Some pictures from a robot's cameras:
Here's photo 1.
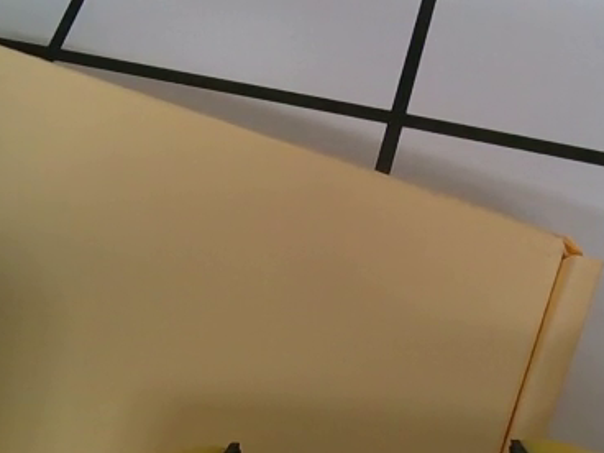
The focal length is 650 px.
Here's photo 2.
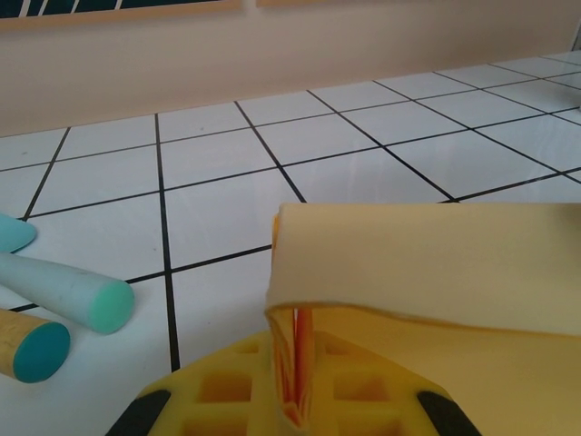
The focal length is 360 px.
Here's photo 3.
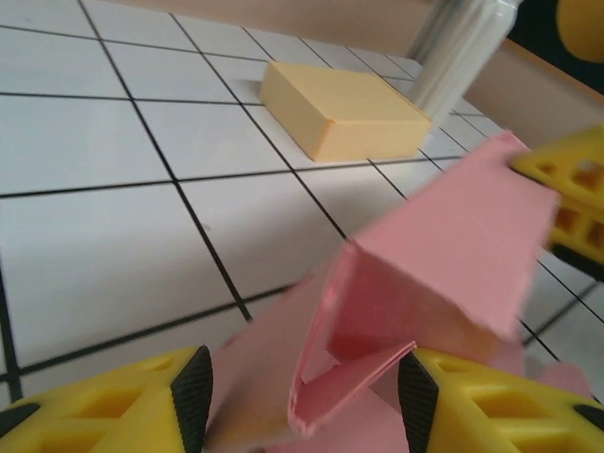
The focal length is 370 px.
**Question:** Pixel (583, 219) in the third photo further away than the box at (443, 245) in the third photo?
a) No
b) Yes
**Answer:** b

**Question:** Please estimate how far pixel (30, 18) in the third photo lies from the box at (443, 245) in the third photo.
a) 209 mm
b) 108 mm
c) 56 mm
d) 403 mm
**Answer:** d

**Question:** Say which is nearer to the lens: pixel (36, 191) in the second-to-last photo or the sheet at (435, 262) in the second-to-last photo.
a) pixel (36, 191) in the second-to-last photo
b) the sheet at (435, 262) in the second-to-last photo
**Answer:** b

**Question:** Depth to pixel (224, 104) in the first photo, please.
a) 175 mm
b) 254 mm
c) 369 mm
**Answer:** a

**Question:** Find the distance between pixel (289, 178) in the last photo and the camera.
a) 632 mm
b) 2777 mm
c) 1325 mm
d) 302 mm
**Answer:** d

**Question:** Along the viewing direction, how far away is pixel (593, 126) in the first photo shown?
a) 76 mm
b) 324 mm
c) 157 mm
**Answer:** c

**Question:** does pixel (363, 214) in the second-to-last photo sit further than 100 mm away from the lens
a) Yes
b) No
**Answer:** b

